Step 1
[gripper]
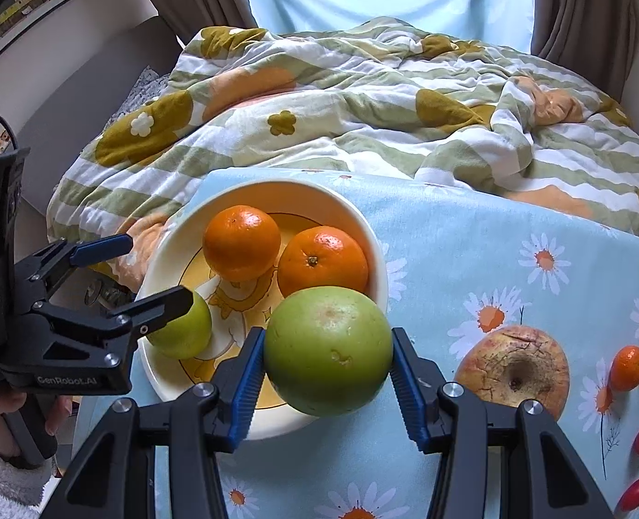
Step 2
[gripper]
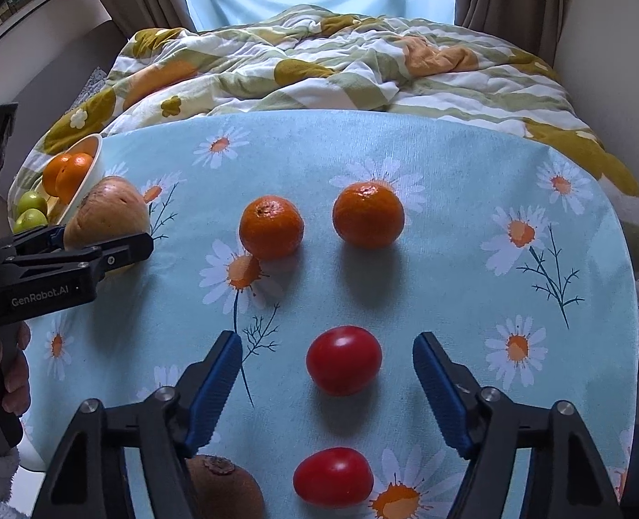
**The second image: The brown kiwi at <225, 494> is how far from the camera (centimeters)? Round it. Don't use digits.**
Nine centimetres

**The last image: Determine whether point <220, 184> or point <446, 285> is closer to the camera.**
Point <446, 285>

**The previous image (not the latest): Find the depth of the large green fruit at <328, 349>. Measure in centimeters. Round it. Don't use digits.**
Nine centimetres

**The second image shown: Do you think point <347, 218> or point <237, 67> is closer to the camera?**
Point <347, 218>

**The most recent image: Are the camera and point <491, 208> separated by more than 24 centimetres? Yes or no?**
No

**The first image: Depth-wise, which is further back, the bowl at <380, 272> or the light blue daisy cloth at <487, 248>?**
The light blue daisy cloth

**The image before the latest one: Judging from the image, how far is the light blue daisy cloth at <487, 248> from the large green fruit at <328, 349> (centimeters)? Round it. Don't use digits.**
Eighteen centimetres

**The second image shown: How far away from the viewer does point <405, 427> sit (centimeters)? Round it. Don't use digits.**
Twelve centimetres

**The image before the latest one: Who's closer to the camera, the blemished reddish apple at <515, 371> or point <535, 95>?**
The blemished reddish apple at <515, 371>

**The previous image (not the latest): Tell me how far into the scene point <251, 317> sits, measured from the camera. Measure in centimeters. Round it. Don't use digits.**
Twenty-one centimetres

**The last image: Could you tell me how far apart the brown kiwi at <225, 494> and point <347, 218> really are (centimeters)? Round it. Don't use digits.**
Fifteen centimetres

